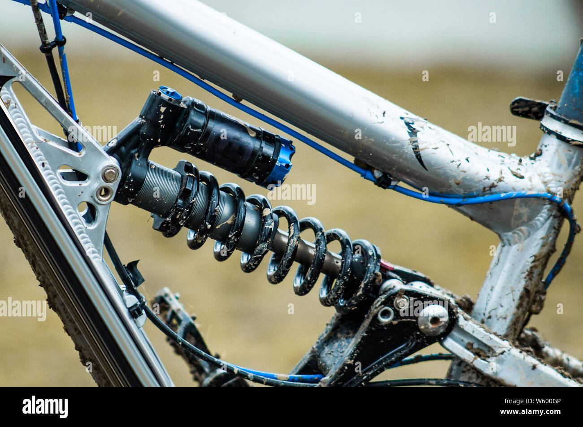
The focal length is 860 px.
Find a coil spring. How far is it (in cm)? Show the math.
Position in the image: (283, 263)
Opposite edges: (195, 196), (373, 287)
Apparent size = sqrt((373 - 195)^2 + (287 - 196)^2) = 200 px
Physical size ≈ 15.4 cm
Depth = focal length * physical size / apparent size = 860 * 15.4 / 200 = 66.2 cm
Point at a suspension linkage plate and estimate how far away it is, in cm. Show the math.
Position in the image: (379, 334)
Opposite edges: (291, 373), (448, 299)
Apparent size = sqrt((448 - 291)^2 + (373 - 299)^2) = 174 px
Physical size ≈ 13.0 cm
Depth = focal length * physical size / apparent size = 860 * 13.0 / 174 = 64.3 cm
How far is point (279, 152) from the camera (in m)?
0.631
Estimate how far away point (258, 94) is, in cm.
61.2
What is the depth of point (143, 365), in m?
0.598
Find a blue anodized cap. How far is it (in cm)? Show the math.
Position in the image: (281, 164)
Opposite edges: (273, 185), (291, 141)
Apparent size = sqrt((291 - 273)^2 + (185 - 141)^2) = 48 px
Physical size ≈ 3.5 cm
Depth = focal length * physical size / apparent size = 860 * 3.5 / 48 = 62.7 cm
